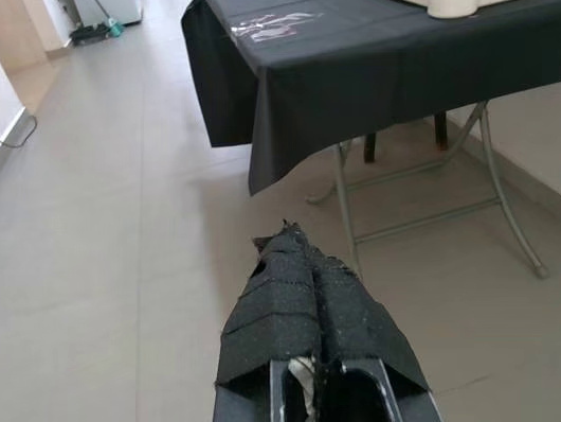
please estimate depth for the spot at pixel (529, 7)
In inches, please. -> 19.6 in
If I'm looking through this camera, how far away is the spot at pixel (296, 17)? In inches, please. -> 24.4 in
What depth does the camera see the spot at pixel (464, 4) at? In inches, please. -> 19.3 in
